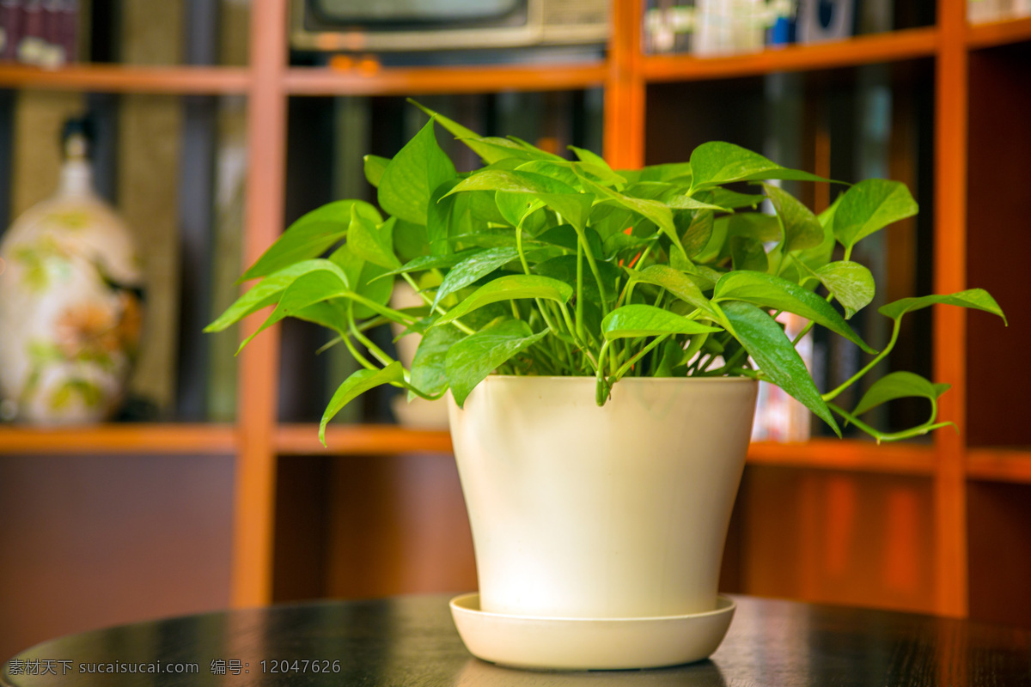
[INFO] the white ceramic planter real width: 16.3 centimeters
[INFO] the potted plant near 592,361_width: 40.6 centimeters
[INFO] the plant pot saucer len: 15.7 centimeters
